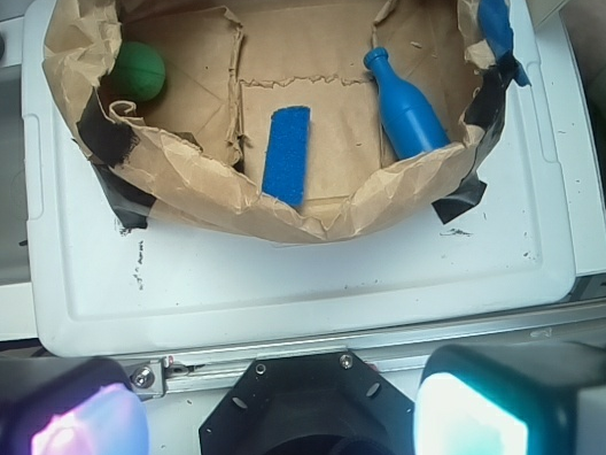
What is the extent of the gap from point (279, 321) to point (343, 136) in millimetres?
144

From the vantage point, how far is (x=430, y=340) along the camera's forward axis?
278mm

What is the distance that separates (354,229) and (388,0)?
0.677 ft

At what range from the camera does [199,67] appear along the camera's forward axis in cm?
28.5

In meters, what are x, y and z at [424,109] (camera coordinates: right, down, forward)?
(0.080, -0.078, 0.259)

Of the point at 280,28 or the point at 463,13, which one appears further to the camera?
the point at 280,28

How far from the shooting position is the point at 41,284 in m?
0.26

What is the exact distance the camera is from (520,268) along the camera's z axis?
0.29 metres

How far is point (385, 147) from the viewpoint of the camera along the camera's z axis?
28.8 centimetres

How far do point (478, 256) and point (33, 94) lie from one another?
0.37 metres

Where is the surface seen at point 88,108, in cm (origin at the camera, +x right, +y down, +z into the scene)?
(-9.3, -5.2, 15.6)

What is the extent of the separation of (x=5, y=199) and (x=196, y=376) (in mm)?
279

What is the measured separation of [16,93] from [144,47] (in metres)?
0.16

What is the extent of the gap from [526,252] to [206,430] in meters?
0.27

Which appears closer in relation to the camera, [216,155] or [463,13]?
[463,13]

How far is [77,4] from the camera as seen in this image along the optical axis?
17.8cm

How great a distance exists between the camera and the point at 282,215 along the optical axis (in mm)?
150

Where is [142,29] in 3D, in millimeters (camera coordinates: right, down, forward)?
(-124, -156, 285)

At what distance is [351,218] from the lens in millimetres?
159

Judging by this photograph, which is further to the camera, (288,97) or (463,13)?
(288,97)

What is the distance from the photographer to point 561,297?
290mm
